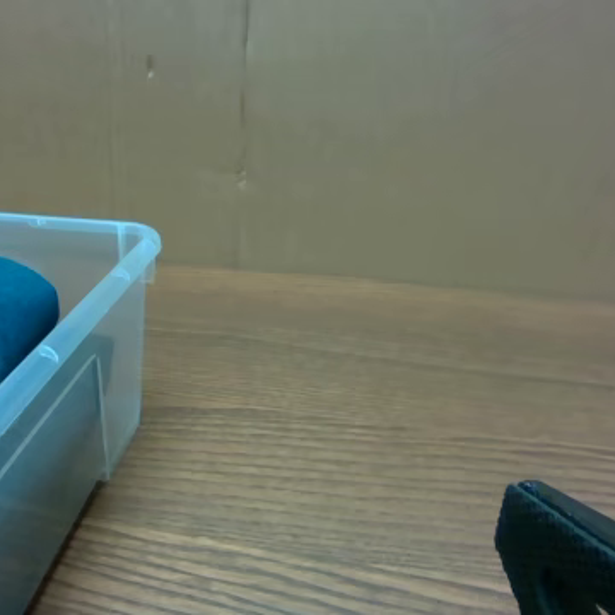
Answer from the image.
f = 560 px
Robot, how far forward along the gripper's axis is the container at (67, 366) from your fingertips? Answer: 13.3 centimeters more.
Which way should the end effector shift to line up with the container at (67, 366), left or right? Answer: Should be left.
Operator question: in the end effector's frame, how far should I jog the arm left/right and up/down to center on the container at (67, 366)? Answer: It's 7.5 centimeters left and 5.2 centimeters down in the gripper's frame.
